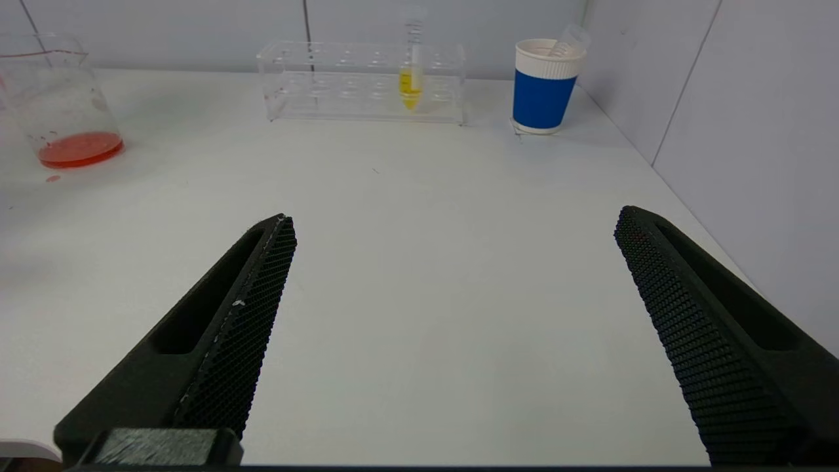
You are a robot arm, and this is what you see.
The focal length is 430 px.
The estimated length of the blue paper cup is 111 millimeters.
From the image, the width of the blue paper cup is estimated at 63 millimeters.
